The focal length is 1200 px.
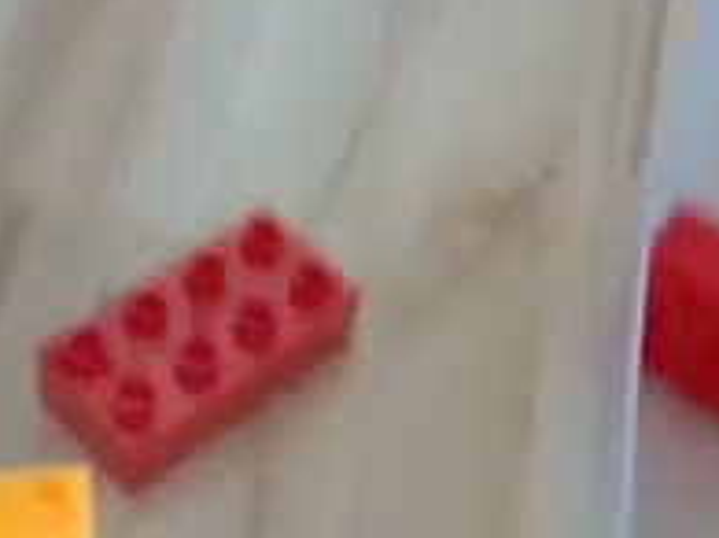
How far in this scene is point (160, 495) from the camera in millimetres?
243

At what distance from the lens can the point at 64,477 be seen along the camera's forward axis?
0.722 feet

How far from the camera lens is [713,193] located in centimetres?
32.6

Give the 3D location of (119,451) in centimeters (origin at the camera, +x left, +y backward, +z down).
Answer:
(4.9, -23.6, 3.7)

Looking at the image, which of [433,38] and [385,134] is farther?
[433,38]

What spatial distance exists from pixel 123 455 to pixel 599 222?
13.9cm

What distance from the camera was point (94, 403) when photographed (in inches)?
9.24

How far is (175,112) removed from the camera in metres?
0.31

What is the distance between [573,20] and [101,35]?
133 millimetres

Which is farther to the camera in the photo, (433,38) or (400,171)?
(433,38)

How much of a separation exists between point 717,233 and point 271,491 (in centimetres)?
10.8

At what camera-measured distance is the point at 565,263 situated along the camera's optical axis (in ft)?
0.99

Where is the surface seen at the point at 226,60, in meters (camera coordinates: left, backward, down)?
(0.037, -0.328, -0.055)

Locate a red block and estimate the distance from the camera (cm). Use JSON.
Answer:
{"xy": [197, 348], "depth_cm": 24.8}

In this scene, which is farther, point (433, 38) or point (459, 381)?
point (433, 38)

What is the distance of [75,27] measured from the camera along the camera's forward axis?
328 mm

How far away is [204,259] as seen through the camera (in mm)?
258
